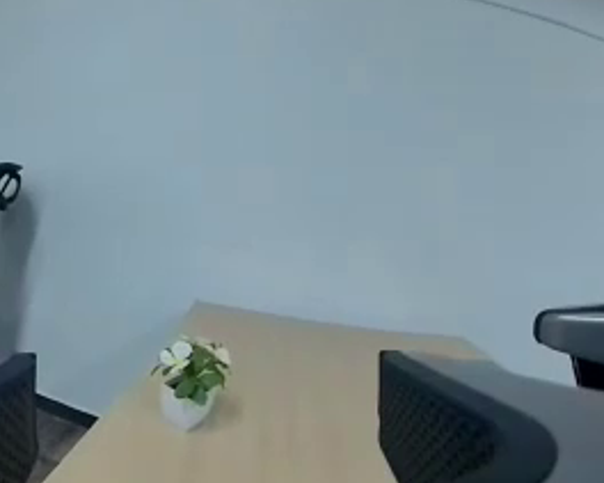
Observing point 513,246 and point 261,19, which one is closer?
point 261,19

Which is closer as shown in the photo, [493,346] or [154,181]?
[154,181]

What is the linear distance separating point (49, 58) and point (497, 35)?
6.217ft

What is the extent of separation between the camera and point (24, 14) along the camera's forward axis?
1031 mm

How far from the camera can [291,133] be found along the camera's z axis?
3.944ft

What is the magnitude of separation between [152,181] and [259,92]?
521 millimetres

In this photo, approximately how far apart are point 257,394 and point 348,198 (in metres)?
0.778

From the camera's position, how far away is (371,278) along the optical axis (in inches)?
50.00

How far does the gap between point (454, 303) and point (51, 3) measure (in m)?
2.106

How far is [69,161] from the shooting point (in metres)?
1.129

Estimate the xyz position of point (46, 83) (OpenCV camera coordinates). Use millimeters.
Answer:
(-1043, -662, 1083)

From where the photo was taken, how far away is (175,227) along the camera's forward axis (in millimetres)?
1194

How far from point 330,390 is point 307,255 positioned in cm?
57.3

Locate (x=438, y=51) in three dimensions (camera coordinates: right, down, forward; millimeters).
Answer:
(556, -704, 1230)

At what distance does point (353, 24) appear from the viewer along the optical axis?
1190 millimetres

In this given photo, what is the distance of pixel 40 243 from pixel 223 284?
794 mm

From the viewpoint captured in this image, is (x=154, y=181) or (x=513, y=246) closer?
(x=154, y=181)

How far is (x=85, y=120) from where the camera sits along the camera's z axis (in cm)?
112.0

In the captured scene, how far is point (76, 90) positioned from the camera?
1.103m

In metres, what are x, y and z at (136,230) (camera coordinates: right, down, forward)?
(-0.611, -0.034, 1.182)

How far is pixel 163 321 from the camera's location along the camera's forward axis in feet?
4.013
